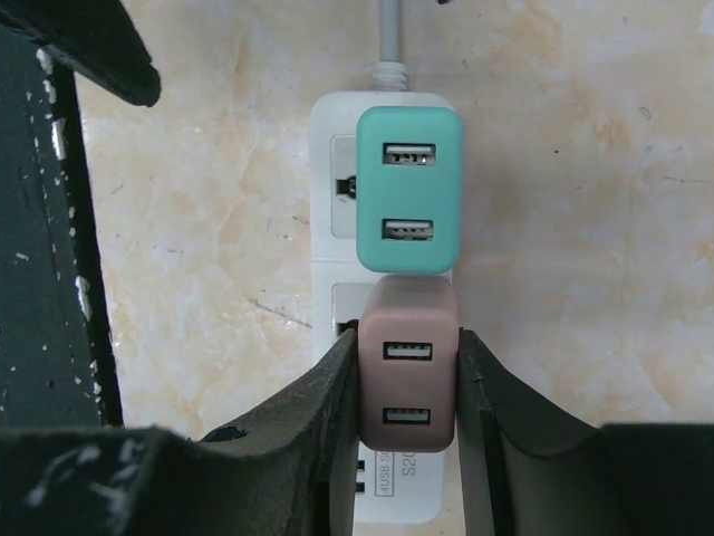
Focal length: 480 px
- the teal plug long side: 40 mm
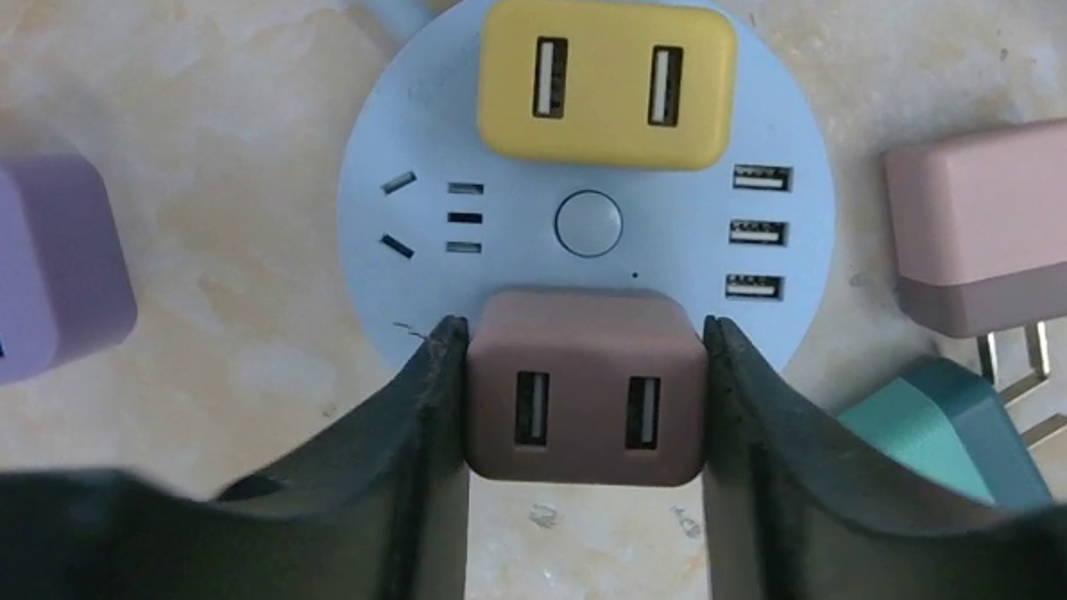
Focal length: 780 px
- the yellow plug long side: 39 mm
